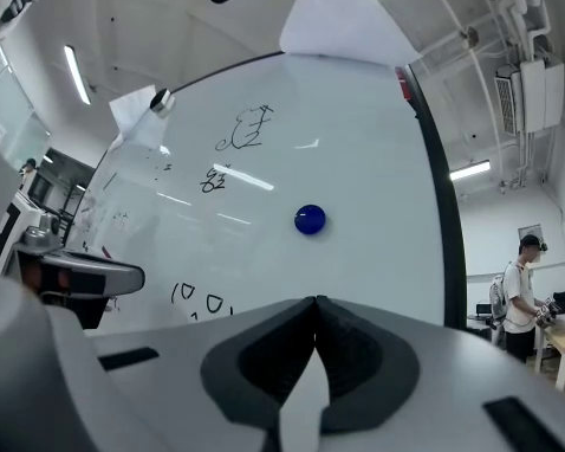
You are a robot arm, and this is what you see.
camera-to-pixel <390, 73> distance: 20 centimetres
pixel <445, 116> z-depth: 152 centimetres
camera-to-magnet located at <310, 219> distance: 16 centimetres
